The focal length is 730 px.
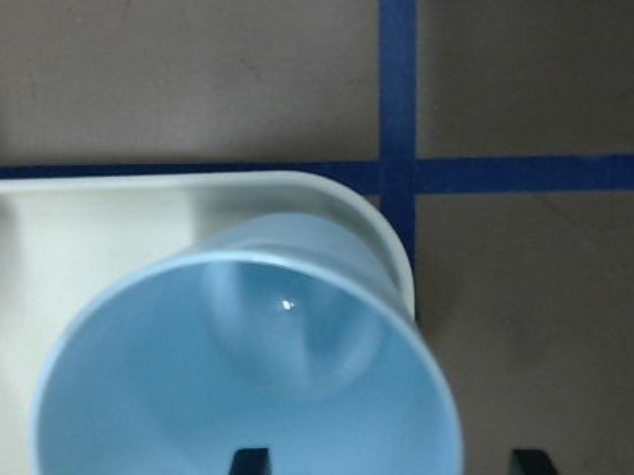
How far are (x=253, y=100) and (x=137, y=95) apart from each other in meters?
0.031

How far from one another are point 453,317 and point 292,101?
7.6 cm

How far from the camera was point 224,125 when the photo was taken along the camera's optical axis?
20.0 centimetres

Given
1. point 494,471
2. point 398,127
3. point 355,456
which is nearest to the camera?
point 355,456

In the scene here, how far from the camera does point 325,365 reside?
8.31 inches

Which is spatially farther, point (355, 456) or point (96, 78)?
point (96, 78)

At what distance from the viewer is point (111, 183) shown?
0.653 ft

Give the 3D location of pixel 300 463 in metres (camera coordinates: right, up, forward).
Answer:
(-0.004, -0.056, 0.183)

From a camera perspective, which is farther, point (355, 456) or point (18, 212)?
point (18, 212)

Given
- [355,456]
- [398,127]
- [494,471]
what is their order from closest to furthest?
[355,456] → [398,127] → [494,471]

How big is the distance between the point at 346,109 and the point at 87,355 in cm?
9.4

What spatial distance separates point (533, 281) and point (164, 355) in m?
0.102

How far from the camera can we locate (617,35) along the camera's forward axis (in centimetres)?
18.7

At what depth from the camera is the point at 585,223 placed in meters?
0.200

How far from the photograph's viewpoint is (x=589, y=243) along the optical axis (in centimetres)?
20.1

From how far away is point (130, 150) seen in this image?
20.4cm

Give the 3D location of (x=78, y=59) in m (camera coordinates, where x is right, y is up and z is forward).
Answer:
(-0.064, 0.048, 0.198)

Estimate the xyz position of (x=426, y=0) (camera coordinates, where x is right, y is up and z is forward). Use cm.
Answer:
(2.9, 6.2, 18.9)

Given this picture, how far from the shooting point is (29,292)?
0.214 metres

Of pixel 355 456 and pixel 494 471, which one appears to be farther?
pixel 494 471

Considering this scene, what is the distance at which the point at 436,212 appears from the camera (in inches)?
7.95

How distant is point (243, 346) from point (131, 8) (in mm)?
98

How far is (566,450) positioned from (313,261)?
5.07 inches
